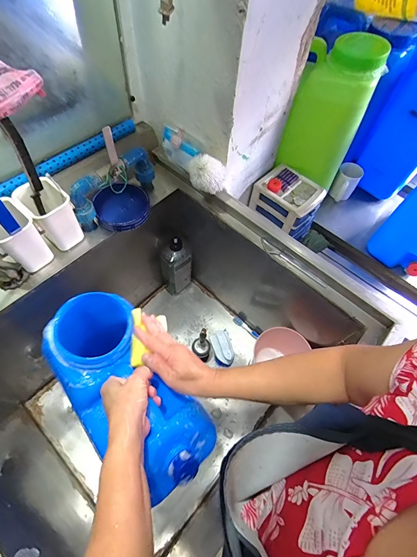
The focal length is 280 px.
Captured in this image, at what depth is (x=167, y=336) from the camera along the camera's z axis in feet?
1.556

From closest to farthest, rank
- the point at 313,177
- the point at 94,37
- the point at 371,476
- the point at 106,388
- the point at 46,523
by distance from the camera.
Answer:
the point at 371,476 → the point at 106,388 → the point at 94,37 → the point at 46,523 → the point at 313,177

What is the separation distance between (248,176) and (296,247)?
0.285 metres

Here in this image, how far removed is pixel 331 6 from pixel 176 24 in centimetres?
60.6

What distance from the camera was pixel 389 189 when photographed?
46.56 inches

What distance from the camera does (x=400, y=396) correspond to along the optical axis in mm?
236

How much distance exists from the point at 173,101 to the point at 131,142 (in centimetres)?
13.4

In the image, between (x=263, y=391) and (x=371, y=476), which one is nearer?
(x=371, y=476)

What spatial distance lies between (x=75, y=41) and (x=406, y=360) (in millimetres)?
671

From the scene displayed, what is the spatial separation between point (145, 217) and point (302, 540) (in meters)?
0.561

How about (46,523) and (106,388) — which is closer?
(106,388)

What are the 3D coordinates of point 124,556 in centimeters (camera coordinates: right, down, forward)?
(-7.5, 24.8, 25.4)

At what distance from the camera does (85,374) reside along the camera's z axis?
43.8 centimetres

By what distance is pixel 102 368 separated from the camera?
0.440 m

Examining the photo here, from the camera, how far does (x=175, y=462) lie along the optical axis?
0.381 m

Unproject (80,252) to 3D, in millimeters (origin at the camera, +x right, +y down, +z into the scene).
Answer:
(-271, -56, 599)

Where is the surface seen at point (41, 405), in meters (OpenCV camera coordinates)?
(-0.457, 0.348, 0.779)

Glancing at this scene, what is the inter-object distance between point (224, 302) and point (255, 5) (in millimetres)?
723

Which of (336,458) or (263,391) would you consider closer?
(336,458)

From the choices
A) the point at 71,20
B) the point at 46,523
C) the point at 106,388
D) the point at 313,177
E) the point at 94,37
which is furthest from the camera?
the point at 313,177

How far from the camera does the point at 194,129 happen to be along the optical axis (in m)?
0.623

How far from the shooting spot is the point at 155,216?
0.743 meters

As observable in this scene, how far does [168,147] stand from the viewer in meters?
0.656
